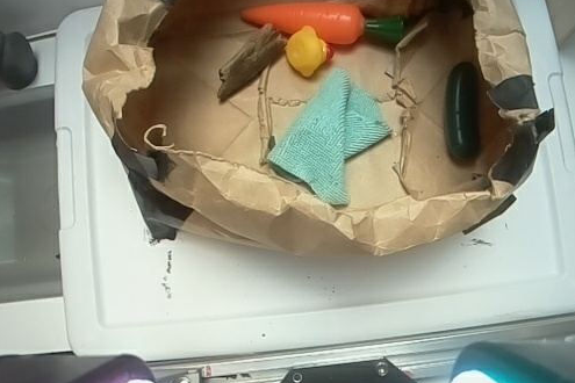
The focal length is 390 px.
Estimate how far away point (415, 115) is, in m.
0.293
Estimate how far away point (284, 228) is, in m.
0.188
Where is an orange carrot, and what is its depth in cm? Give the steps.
Position in the image: (338, 23)
Endpoints: (241, 14), (365, 26)
Apparent size = √((365 − 241)² + (26 − 14)²) = 125 px
Real size ≈ 9.6 cm
Distance from the camera = focal length × real size / apparent size = 390 × 9.6 / 125 = 30.0 cm
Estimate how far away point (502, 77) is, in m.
0.192
